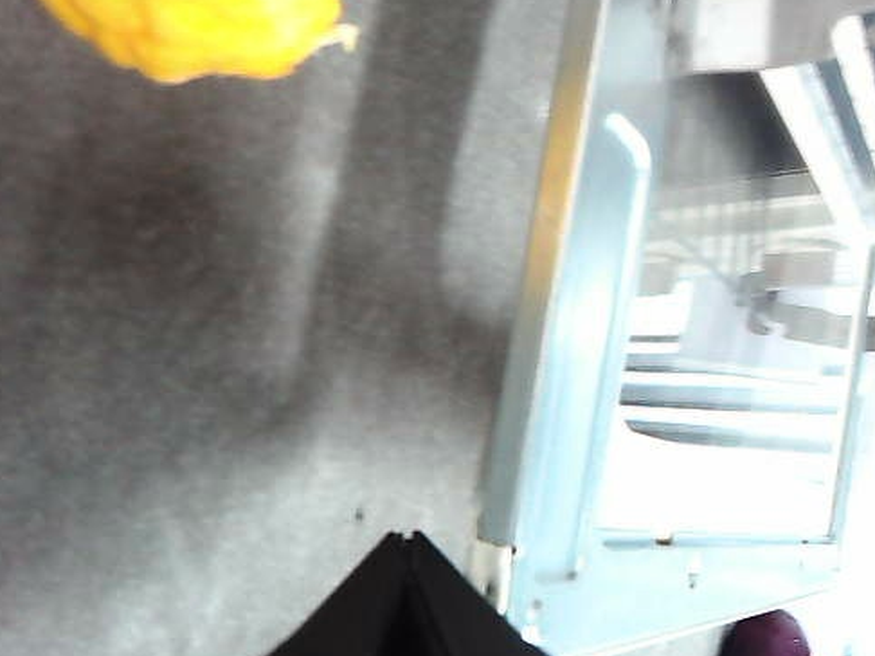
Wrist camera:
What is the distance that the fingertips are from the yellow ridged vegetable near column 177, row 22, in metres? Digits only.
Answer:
0.082
